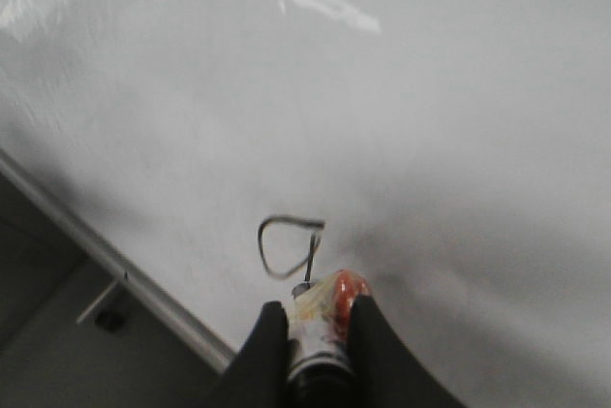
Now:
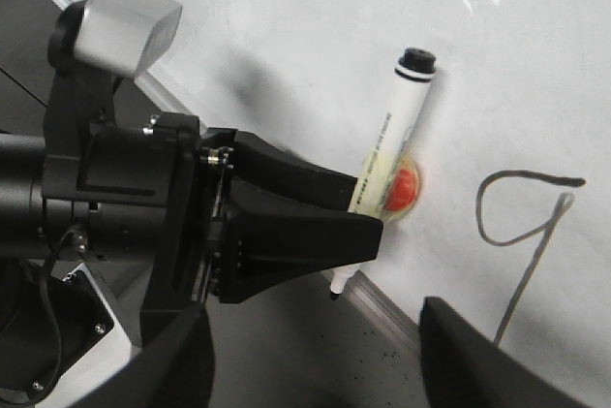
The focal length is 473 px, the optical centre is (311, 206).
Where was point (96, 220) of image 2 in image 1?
moved
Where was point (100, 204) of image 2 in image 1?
moved
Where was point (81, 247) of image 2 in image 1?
moved
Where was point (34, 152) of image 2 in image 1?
moved
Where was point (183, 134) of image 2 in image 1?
moved
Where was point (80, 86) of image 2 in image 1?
moved
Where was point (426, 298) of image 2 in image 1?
on the gripper
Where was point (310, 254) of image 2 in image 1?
moved
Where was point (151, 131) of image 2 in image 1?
moved
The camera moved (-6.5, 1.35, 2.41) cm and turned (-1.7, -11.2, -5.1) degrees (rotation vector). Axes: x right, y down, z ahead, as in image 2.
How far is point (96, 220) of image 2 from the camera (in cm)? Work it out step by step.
Match in image 1: it moved, so can't triangulate
Depth by eye ≈ 18.4 cm
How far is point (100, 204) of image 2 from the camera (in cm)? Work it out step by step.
Match in image 1: it moved, so can't triangulate
Depth by eye ≈ 18.3 cm
